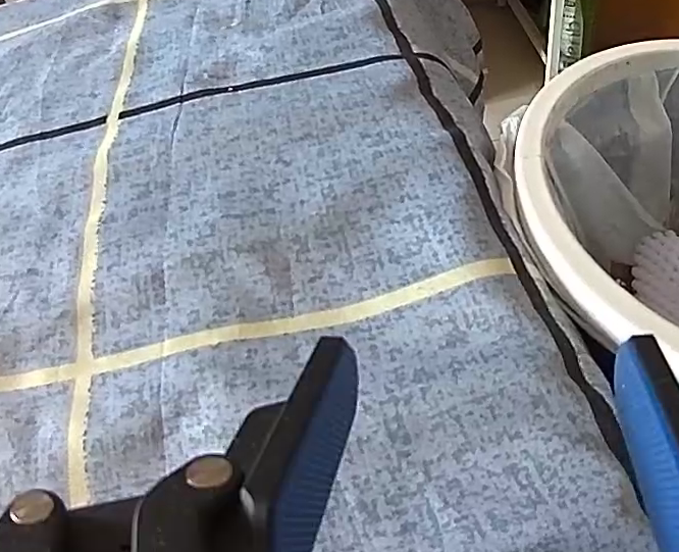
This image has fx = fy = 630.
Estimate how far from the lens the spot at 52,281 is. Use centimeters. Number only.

23.5

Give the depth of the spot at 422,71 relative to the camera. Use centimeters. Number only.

30.1

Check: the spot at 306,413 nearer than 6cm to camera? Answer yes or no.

no

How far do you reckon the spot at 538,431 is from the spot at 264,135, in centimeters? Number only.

17.2

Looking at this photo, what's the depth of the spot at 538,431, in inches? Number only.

6.6

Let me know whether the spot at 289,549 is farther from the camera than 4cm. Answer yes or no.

yes

